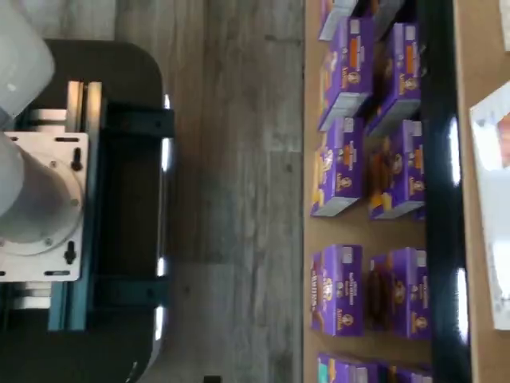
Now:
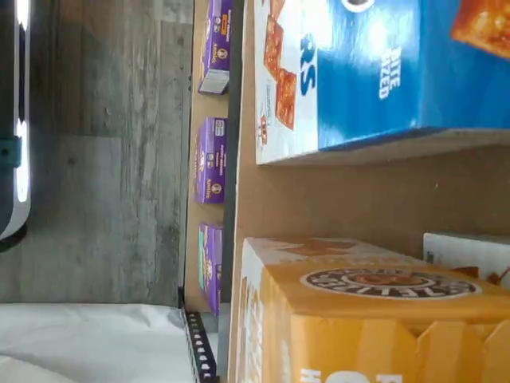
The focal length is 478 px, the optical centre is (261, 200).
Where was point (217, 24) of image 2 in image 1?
[340, 155]
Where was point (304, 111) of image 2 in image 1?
out of view
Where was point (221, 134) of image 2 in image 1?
[350, 261]
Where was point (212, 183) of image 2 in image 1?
[343, 314]
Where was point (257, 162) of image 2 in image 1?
[495, 326]
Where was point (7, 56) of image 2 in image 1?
[152, 198]
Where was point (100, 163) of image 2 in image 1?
[213, 290]
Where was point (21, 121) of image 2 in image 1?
[160, 259]
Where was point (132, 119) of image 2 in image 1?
[244, 245]
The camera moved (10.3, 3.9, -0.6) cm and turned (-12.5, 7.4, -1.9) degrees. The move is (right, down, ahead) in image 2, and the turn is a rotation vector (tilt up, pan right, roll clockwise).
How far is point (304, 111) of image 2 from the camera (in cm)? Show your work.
In image 1: out of view, so can't triangulate
Estimated depth ≈ 21.2 cm
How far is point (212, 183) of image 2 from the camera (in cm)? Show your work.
In image 1: (343, 314)
Lens distortion: small
With the camera's turn undone = (343, 314) rotated by (12.5, -7.4, 1.9) degrees = (277, 208)
Parallax in x = 277 - 212 = 65 px
Pixels from centre = 277 - 261 = 16 px
Depth = (focal length · move right - pixels from centre · move ahead) / parallax = (478 · 10.3 - 16 · (-0.6)) / 65 = (4923.4 - (-9.6)) / 65 = 4933 / 65 = 75.9 cm
